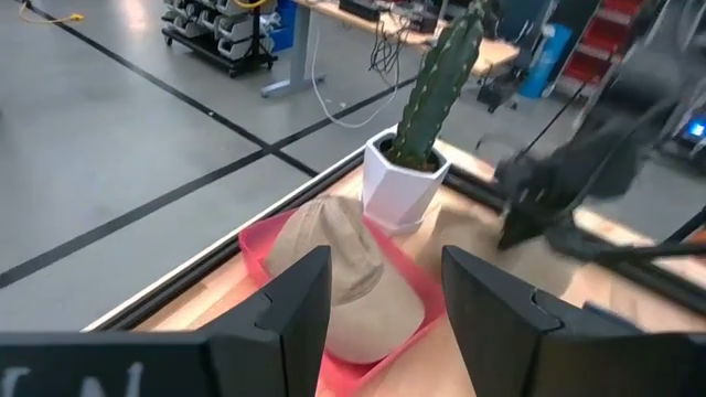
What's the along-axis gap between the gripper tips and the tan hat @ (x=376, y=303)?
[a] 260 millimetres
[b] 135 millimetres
[a]
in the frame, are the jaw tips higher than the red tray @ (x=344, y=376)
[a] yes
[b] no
[a]
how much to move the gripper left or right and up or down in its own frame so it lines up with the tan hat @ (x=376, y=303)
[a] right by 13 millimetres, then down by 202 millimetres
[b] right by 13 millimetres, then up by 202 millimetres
[a]
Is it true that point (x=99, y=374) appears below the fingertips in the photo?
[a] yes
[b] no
[a]
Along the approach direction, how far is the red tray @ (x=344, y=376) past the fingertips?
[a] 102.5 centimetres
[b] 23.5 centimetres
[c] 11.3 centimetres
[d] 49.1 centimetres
[b]
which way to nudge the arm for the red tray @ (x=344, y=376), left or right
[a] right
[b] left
[b]
